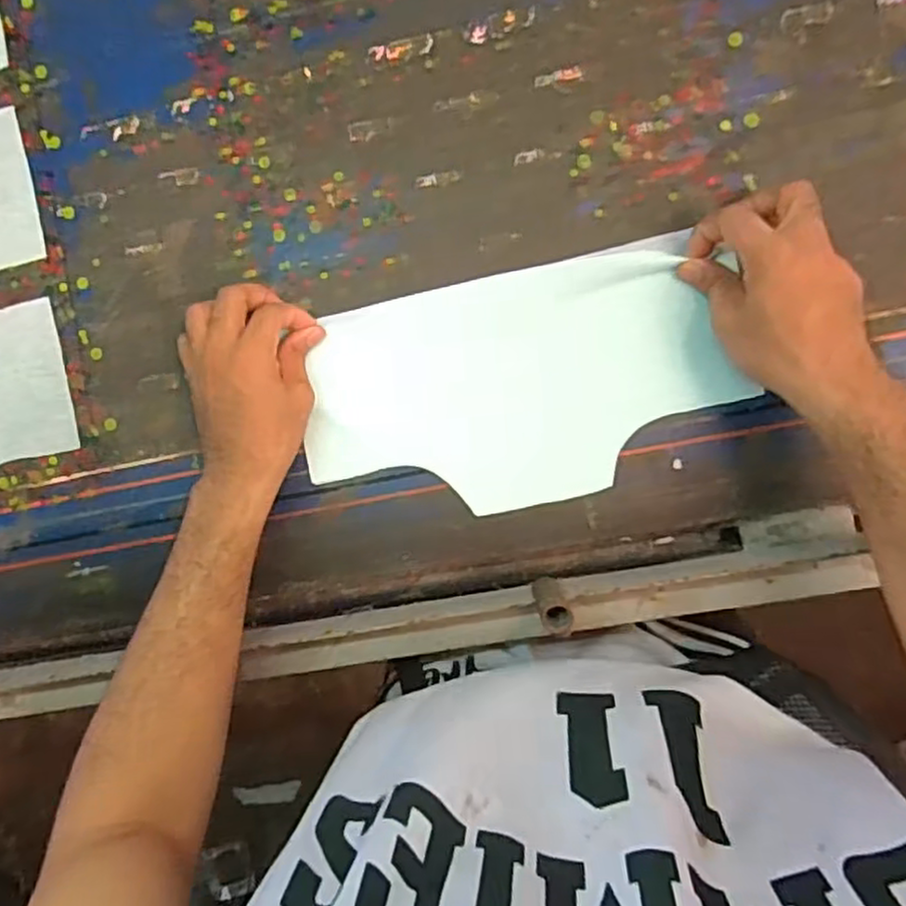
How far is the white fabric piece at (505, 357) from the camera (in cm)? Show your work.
Opposite edges: (304, 449), (723, 348)
True span ≈ 31.2 cm
Span in pixels = sqrt((723 - 304)^2 + (449 - 348)^2) = 431 px
Focal length ≈ 690 px
Depth = focal length * true span / span in pixels = 690 * 31.2 / 431 = 49.9 cm
